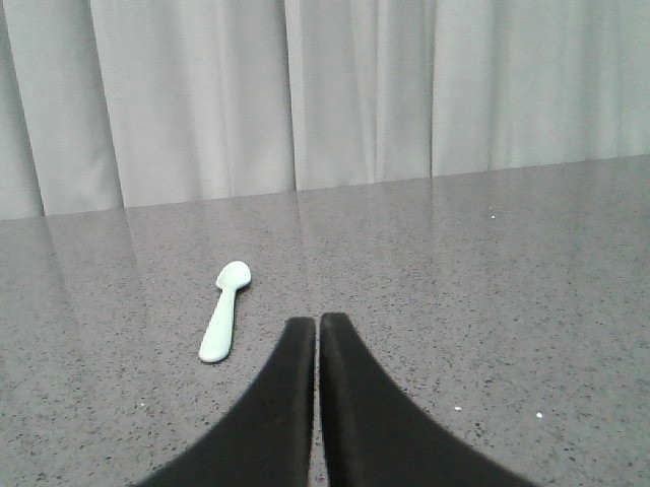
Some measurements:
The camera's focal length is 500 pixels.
Could you estimate how far the spot at 371,337 is from the camera? Tell me briefly.
Answer:
Maybe 377 millimetres.
How far does the spot at 375,372 lie from the point of view of this shot? Tell me briefly.
Answer:
90 millimetres from the camera.
From this vantage point, how far off is the spot at 154,195? Tell me briefly.
Answer:
About 802 millimetres from the camera.
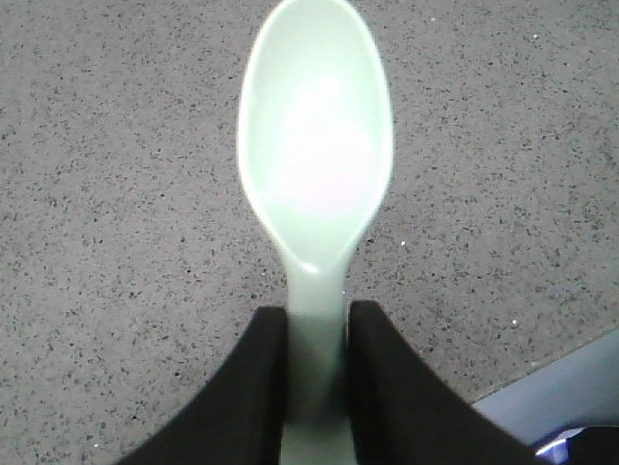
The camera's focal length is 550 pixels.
Could you estimate how far the spot at 25,346 is from the camera? Tell me briefly.
Answer:
Maybe 308 millimetres.
How far does the spot at 126,441 lie from the point of view of this shot? Tell me briefly.
Answer:
287 millimetres from the camera.
From this vantage point, how far off is the spot at 232,249? Tell me briefly.
Answer:
About 323 millimetres from the camera.
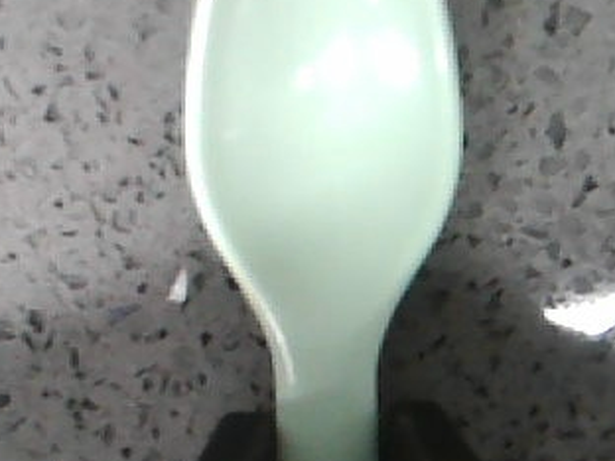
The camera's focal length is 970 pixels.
Could you estimate how far the spot at 359,28 is from the camera? Tell me briefly.
Answer:
Maybe 117 millimetres.
How far does the spot at 101,77 lie from the point of view of this shot? Tell me briefly.
Answer:
128 millimetres from the camera.
From this vantage point, how far off is the spot at 519,428? Tell me briefly.
Answer:
About 128 millimetres from the camera.
